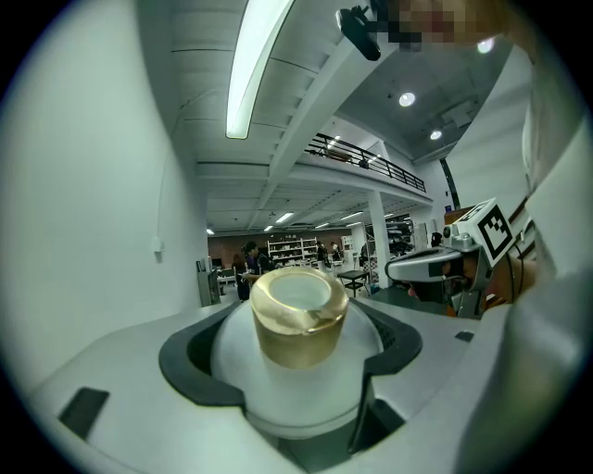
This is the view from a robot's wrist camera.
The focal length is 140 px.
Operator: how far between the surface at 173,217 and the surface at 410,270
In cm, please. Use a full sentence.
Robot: distance from the surface at 173,217 to the surface at 410,270 is roughly 152.9 centimetres
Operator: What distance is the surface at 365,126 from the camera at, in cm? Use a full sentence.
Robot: The surface at 365,126 sits 387.8 centimetres from the camera.
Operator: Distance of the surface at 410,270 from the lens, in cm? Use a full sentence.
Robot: In this image, the depth of the surface at 410,270 is roughly 15.4 centimetres.
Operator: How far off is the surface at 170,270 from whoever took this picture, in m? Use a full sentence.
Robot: The surface at 170,270 lies at roughly 0.864 metres from the camera.
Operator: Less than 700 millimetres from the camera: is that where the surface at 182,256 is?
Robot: No.
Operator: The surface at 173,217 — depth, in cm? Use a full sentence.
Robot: In this image, the depth of the surface at 173,217 is roughly 101.1 centimetres.
